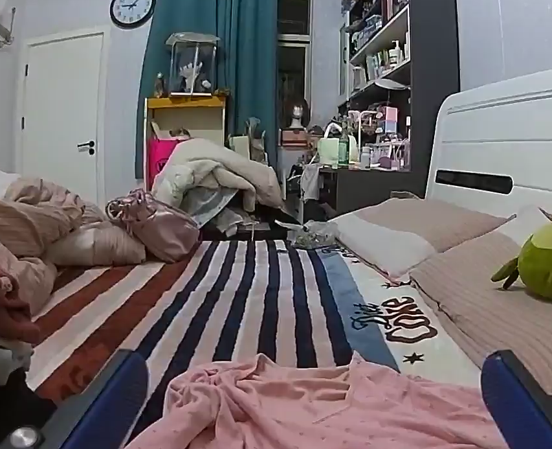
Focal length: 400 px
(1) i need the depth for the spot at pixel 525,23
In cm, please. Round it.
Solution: 112
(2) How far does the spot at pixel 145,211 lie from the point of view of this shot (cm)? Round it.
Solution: 116
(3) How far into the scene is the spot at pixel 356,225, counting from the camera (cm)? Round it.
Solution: 141
